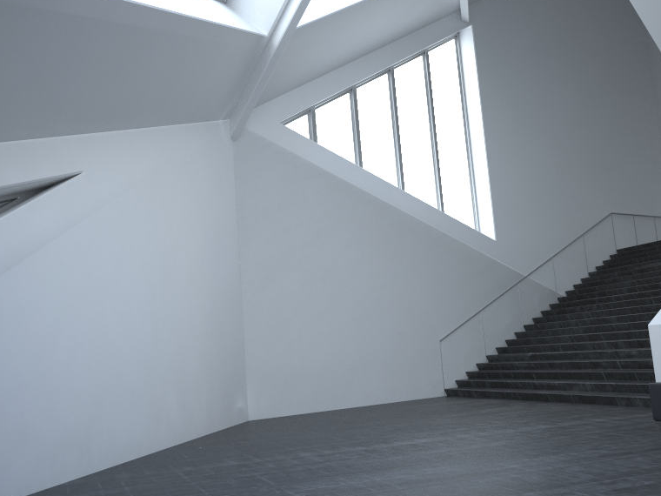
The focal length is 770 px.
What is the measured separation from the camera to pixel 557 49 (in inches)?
898

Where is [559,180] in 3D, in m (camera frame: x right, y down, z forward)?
(6.46, -1.90, 21.88)

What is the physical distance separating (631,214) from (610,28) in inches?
239

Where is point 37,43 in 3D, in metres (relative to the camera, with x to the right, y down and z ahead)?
(-2.92, -2.03, 7.57)

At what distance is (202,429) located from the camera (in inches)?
491

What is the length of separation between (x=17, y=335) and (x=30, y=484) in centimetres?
149

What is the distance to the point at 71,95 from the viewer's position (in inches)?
352

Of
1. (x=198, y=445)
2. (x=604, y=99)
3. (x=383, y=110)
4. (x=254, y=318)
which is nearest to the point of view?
(x=198, y=445)

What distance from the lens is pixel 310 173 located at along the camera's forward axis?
1668cm

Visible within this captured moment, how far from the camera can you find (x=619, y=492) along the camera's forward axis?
5.92 metres

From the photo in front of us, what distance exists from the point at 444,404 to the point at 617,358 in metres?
3.41

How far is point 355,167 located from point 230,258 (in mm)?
4202

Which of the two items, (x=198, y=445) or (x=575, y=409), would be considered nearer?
(x=198, y=445)

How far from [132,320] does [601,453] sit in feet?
19.8

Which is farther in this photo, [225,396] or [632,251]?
[632,251]

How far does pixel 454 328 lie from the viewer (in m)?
18.5

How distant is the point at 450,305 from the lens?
731 inches

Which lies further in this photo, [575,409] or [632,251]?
[632,251]

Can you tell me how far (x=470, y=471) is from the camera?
7323mm

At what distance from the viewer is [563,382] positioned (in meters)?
14.5

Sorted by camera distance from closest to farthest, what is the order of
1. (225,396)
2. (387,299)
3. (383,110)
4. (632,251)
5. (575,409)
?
1. (575,409)
2. (225,396)
3. (387,299)
4. (383,110)
5. (632,251)

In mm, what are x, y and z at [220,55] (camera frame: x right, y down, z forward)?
(-1796, -3144, 12477)

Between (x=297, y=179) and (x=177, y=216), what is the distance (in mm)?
4596
